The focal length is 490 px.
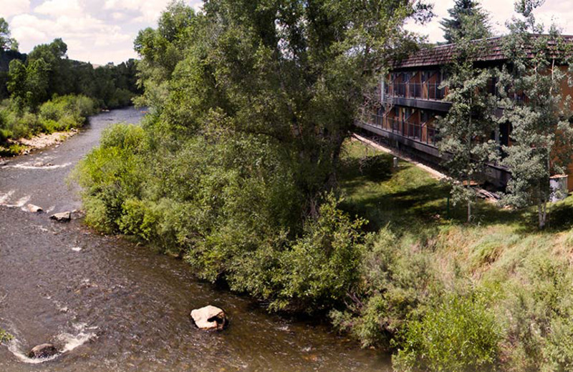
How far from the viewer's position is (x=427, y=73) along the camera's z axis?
33719mm

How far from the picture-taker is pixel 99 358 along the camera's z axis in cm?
1777

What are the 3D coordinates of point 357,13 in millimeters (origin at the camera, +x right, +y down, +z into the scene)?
(3326, -8121, 23000)

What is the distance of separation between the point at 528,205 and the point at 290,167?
10469mm

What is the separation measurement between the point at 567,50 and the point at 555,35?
2.55 feet

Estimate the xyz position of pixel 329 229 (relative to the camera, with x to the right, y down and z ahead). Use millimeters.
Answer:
(1717, 1775, 19656)

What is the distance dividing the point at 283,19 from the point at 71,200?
77.0 feet

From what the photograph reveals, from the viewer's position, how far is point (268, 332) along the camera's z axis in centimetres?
1952

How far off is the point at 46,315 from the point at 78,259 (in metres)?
6.32

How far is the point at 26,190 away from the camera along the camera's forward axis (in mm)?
39969

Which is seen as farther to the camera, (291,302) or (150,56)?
(150,56)

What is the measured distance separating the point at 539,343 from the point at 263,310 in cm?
1123

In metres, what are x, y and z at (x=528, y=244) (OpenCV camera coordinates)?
(8.95, 2.16, 18.06)

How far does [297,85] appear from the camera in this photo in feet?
76.7

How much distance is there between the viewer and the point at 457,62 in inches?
876

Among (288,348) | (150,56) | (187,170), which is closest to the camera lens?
(288,348)

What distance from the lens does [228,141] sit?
24.2 m

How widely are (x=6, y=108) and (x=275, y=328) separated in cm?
6975

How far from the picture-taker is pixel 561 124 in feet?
61.6

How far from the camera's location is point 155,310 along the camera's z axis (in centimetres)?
2144

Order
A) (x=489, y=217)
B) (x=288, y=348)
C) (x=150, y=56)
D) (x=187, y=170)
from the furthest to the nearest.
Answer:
(x=150, y=56) > (x=187, y=170) > (x=489, y=217) > (x=288, y=348)

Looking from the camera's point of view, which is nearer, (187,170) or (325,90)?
(325,90)

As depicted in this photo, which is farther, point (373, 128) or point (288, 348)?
point (373, 128)
